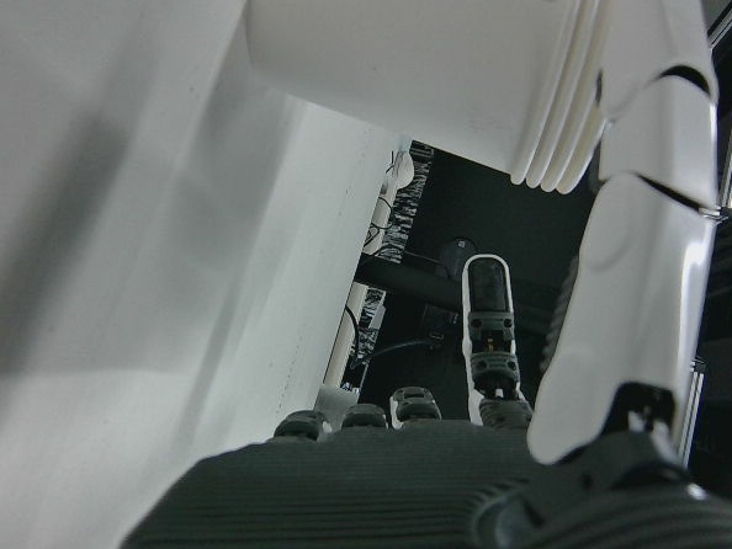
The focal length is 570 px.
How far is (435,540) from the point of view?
6.9 cm

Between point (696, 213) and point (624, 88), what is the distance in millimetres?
26

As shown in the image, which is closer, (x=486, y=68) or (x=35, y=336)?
(x=35, y=336)

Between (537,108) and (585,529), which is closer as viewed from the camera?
(585,529)

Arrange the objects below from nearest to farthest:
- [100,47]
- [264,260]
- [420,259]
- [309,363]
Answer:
[100,47]
[264,260]
[309,363]
[420,259]

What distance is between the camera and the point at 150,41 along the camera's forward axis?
0.151 metres

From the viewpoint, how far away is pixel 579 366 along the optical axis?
7.8cm

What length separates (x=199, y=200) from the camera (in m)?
0.200

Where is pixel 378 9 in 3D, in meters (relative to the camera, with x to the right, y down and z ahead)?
(0.004, -0.084, 0.181)

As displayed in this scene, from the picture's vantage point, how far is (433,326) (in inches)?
27.00

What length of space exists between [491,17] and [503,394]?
121 millimetres

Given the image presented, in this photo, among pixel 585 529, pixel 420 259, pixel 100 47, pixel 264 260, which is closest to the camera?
pixel 585 529

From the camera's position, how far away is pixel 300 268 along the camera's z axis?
35.0cm

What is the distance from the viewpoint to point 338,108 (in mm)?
217

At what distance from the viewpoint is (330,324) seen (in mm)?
492

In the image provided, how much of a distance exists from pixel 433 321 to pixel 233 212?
48.2 cm

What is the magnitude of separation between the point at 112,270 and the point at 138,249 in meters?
0.012

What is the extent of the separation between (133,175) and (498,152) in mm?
117

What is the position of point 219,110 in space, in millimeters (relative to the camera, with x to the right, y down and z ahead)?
(-50, -56, 197)

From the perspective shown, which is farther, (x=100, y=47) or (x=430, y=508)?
(x=100, y=47)

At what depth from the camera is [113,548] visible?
0.684 feet

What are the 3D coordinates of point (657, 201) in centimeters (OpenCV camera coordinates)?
(4.1, -1.0, 7.9)
